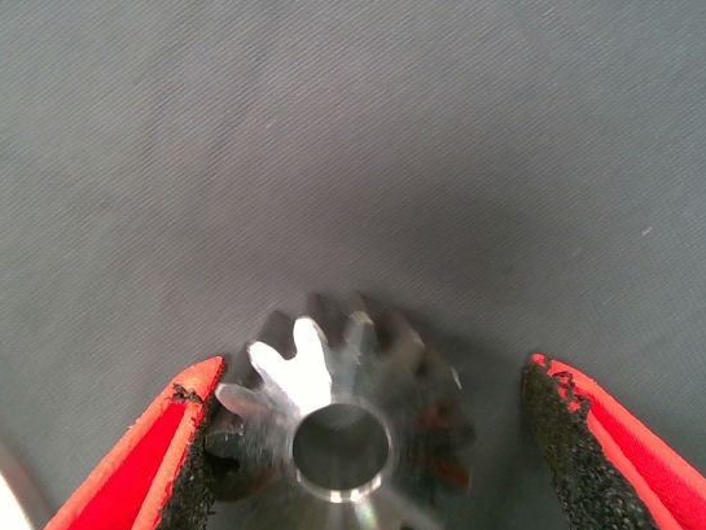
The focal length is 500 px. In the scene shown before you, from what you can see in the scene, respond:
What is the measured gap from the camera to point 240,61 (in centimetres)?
9.1

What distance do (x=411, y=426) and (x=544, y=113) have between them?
0.064 meters

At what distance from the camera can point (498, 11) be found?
9.2 cm

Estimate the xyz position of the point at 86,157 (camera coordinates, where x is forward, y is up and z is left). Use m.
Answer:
(0.092, 0.021, 0.051)

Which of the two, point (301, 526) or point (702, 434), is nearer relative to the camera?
point (301, 526)

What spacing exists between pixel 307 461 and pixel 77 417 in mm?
52

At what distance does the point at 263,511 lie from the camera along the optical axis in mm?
78

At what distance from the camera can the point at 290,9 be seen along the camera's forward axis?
3.56 inches

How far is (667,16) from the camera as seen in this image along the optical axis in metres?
0.094

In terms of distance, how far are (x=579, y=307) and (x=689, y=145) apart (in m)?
0.038

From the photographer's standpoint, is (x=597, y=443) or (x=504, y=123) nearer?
(x=597, y=443)

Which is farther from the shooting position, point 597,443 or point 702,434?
point 702,434

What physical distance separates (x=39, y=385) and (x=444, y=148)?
93 mm

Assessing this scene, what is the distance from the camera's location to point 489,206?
9.8cm

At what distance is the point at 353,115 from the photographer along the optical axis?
0.309 feet

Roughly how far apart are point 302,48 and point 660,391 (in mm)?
100

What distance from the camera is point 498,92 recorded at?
0.311 ft

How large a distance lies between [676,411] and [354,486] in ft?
0.236

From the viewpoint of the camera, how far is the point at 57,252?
95 millimetres

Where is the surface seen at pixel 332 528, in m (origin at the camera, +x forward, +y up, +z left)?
(0.079, -0.041, 0.003)

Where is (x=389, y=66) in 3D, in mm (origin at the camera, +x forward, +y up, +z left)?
(93, 38, -7)
